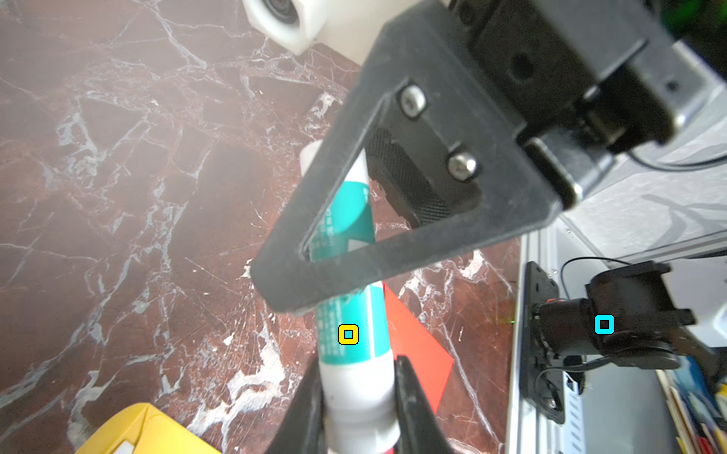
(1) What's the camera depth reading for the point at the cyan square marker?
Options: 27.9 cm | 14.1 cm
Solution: 27.9 cm
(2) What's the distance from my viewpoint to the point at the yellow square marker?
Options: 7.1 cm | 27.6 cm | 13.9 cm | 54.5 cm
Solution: 7.1 cm
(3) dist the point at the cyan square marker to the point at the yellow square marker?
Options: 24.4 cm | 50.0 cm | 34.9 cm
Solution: 34.9 cm
